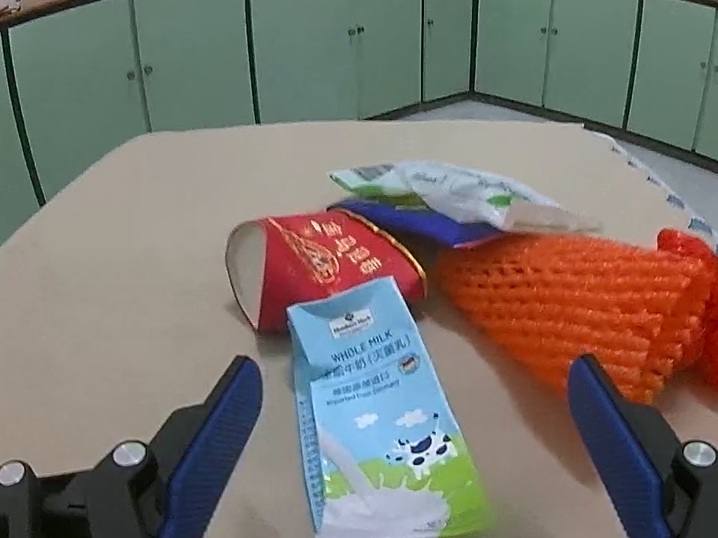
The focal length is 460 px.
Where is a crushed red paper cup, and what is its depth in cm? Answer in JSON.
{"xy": [294, 258], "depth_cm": 20.2}
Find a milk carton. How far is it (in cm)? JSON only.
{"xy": [398, 505], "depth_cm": 11.7}
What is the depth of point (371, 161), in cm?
39.2
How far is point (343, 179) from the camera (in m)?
0.291
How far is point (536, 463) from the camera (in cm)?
15.3
